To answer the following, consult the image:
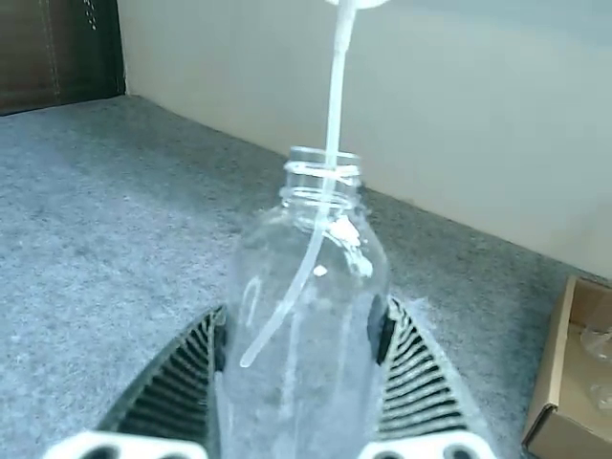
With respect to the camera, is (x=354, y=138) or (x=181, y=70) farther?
(x=181, y=70)

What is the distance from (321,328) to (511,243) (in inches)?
15.84

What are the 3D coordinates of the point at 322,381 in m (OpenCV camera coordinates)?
(0.001, 0.042, 0.119)

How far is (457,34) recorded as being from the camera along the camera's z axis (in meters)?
0.42

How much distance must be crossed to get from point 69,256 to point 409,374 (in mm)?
339

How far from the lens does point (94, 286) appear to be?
0.33 m

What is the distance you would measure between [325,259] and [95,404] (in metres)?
0.20

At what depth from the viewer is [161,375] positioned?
93mm

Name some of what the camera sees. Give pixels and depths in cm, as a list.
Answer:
- bottle (307,316): 11.6 cm

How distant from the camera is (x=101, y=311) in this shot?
1.002 feet

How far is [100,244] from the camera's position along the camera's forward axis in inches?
14.68

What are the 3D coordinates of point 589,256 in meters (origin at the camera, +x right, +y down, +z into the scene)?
(0.271, 0.027, 0.431)

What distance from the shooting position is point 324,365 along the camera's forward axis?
0.12 m

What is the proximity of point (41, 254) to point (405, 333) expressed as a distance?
1.124 feet

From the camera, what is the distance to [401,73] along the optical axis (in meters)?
0.47

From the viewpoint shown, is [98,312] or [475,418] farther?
[98,312]

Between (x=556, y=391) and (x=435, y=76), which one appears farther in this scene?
(x=435, y=76)

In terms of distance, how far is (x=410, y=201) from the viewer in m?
0.52
